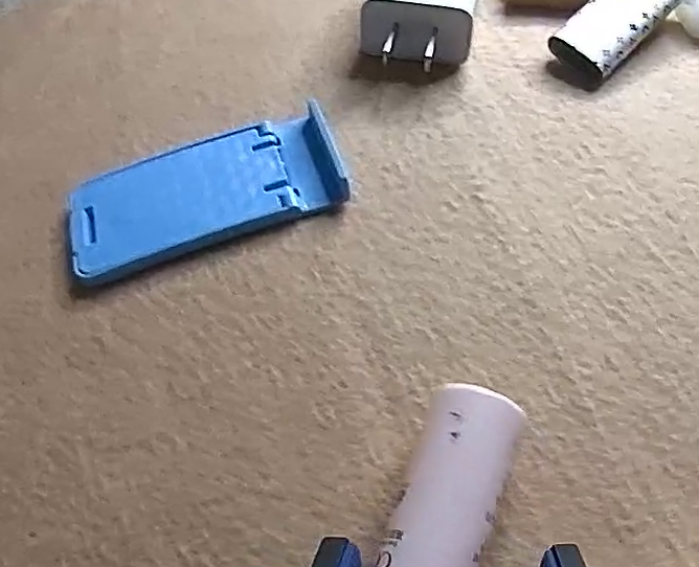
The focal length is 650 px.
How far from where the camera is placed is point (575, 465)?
0.440ft

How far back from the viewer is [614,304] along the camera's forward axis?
0.509 feet

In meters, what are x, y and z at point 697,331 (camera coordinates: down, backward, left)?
(0.010, -0.150, -0.088)

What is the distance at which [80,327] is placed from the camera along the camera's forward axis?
0.537ft

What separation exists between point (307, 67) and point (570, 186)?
0.312 feet

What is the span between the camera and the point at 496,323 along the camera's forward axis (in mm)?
154

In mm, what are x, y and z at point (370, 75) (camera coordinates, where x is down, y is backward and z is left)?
(-68, -206, -5)

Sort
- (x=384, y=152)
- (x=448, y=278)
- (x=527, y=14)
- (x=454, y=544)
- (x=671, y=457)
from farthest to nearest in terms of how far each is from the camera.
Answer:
(x=527, y=14) → (x=384, y=152) → (x=448, y=278) → (x=671, y=457) → (x=454, y=544)

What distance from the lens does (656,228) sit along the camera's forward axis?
0.17 meters

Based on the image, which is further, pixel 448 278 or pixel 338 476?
pixel 448 278

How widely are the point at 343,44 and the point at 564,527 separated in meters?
0.17

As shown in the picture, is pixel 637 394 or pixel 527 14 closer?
pixel 637 394

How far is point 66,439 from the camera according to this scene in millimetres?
147

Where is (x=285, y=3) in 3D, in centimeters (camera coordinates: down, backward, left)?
(-10.8, -23.5, 2.7)

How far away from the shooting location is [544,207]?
173 millimetres

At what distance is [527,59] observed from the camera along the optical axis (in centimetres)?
20.8

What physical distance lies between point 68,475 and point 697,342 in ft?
0.52

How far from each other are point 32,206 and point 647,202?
0.607 ft

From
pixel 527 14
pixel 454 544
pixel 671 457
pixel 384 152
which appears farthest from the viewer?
pixel 527 14

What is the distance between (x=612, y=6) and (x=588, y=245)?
0.324 ft

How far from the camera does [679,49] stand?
0.697 ft

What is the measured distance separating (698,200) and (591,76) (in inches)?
2.28

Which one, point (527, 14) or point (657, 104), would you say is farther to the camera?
point (527, 14)
